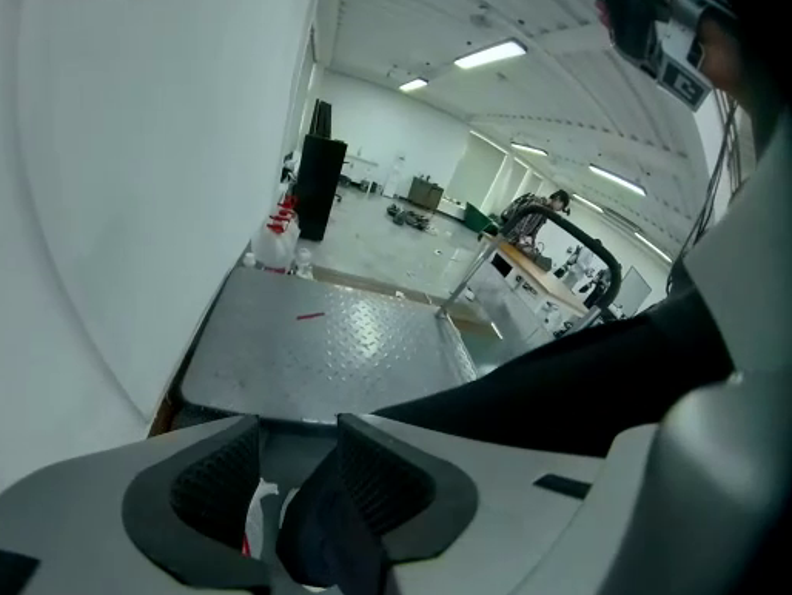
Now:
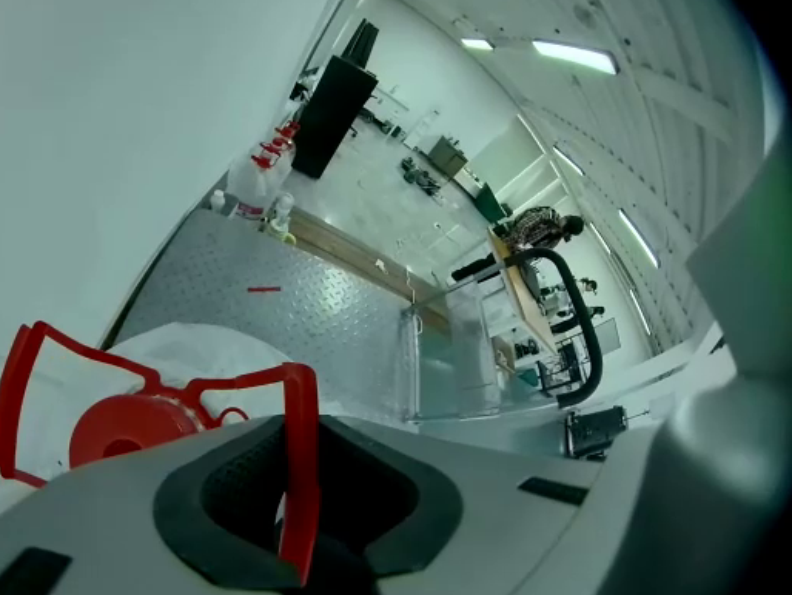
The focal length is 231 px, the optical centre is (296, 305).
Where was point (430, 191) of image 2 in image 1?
[421, 226]
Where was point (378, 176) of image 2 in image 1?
[371, 227]
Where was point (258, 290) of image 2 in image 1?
[305, 317]
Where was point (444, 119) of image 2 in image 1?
[410, 161]
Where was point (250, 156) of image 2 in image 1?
[265, 226]
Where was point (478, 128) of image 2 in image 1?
[442, 158]
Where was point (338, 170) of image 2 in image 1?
[335, 231]
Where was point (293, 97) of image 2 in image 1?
[283, 180]
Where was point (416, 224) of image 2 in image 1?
[419, 256]
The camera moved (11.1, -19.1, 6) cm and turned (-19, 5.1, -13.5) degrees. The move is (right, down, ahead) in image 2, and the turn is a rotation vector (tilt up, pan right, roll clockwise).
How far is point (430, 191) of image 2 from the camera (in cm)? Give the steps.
In image 1: (421, 226)
Lens distortion: too large to triangulate
Estimated depth: about 362.6 cm
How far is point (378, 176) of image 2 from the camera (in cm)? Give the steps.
In image 1: (371, 227)
Lens distortion: too large to triangulate
Estimated depth: about 295.3 cm
